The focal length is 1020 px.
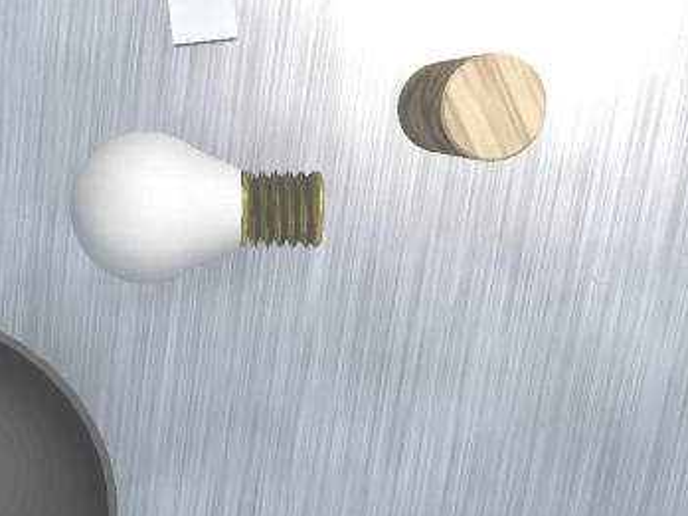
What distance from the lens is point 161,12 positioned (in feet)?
1.121

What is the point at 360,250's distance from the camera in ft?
1.194

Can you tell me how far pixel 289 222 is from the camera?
0.324m

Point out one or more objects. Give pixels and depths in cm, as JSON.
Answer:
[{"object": "bulb", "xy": [182, 208], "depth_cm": 30.6}, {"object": "cylinder", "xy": [473, 107], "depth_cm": 30.0}]

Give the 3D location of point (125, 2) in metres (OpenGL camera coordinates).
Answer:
(-0.073, 0.085, -0.339)

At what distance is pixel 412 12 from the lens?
1.164 ft

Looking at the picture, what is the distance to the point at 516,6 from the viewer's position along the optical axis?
360mm

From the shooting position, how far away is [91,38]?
339mm

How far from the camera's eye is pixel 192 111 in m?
0.348

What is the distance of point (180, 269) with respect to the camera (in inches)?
12.53

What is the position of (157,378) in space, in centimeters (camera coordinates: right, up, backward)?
(-6.7, -4.3, -35.9)
